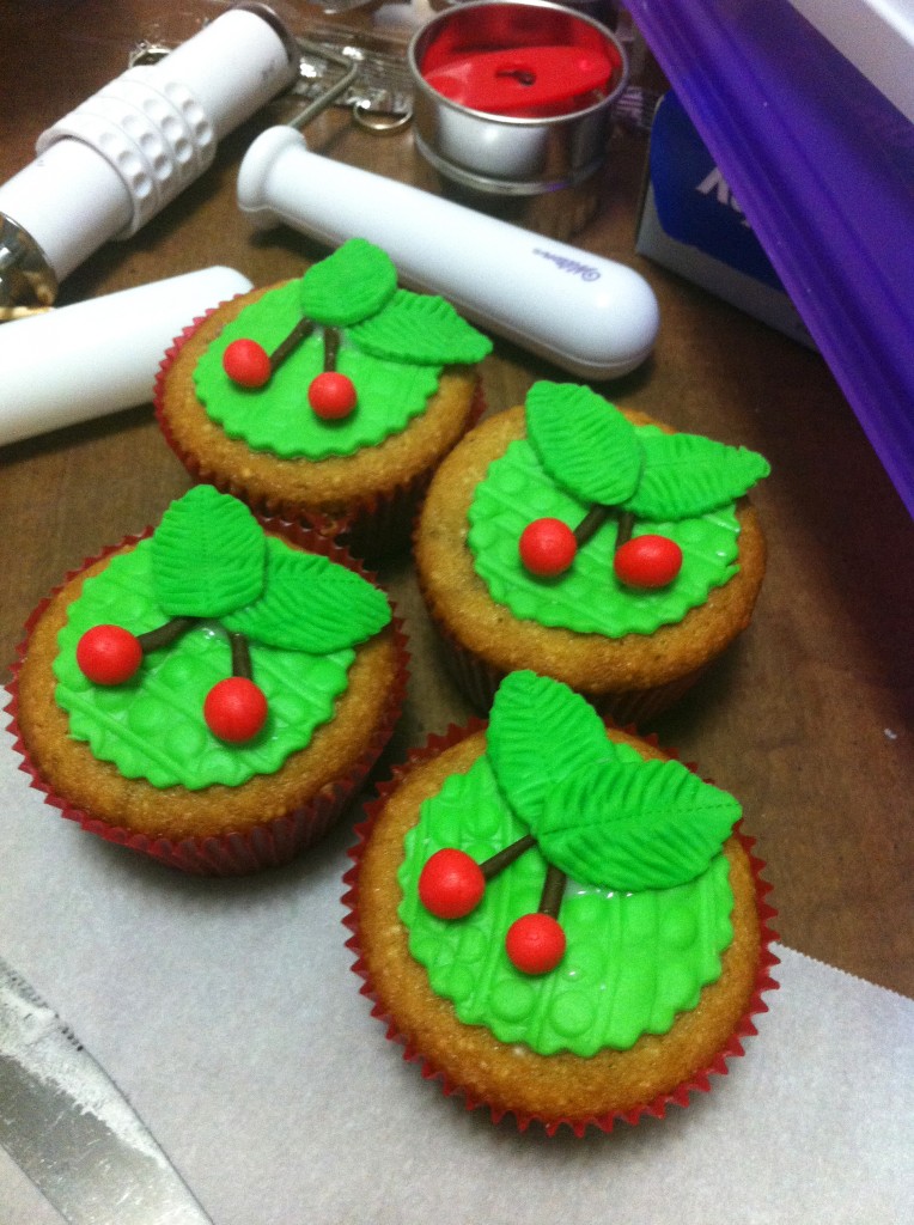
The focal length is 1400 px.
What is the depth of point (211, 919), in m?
0.250
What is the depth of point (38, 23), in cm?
39.3
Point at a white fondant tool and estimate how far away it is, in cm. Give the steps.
Location: (462, 255)
Endpoints: (245, 159), (653, 343)
Size in pixels = sqrt((653 - 245)^2 + (343 - 159)^2) = 448 px
Actual size ≈ 9.9 cm
Distance = focal length * actual size / size in pixels = 1400 * 9.9 / 448 = 30.9 cm
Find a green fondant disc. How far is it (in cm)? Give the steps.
Location: (597, 922)
Endpoints: (401, 871), (698, 993)
Size in pixels = sqrt((698 - 401)^2 + (993 - 871)^2) = 321 px
Actual size ≈ 4.9 cm
Distance = focal length * actual size / size in pixels = 1400 * 4.9 / 321 = 21.4 cm
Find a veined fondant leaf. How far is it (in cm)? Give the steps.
Location: (633, 824)
Endpoints: (534, 827), (737, 820)
Size in pixels = sqrt((737 - 534)^2 + (827 - 820)^2) = 203 px
Actual size ≈ 3.2 cm
Distance = focal length * actual size / size in pixels = 1400 * 3.2 / 203 = 22.1 cm
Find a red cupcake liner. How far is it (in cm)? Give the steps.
Location: (522, 1116)
Endpoints: (346, 873), (743, 1054)
Size in pixels = sqrt((743 - 346)^2 + (1054 - 873)^2) = 436 px
Actual size ≈ 6.9 cm
Distance = focal length * actual size / size in pixels = 1400 * 6.9 / 436 = 22.2 cm
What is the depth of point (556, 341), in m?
0.307
